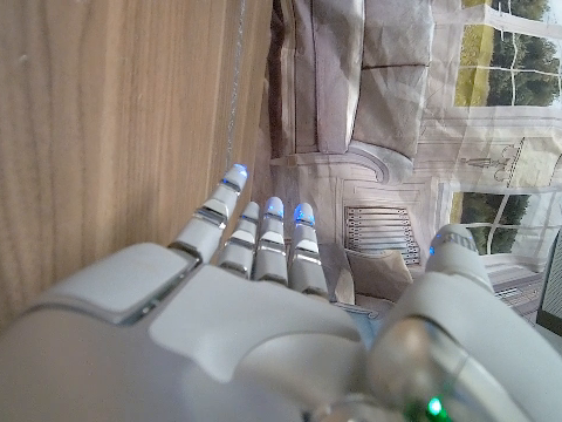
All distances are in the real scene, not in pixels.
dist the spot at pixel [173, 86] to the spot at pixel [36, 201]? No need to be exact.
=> 137 mm
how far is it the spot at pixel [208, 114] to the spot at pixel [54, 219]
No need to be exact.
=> 207 mm
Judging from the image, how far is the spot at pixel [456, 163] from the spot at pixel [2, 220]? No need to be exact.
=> 746 mm
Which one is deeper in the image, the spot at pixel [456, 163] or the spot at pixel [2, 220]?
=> the spot at pixel [456, 163]
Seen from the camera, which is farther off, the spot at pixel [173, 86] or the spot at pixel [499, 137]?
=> the spot at pixel [499, 137]
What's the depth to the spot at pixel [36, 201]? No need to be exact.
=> 118 mm
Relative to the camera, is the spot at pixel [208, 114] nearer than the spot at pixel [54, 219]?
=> no
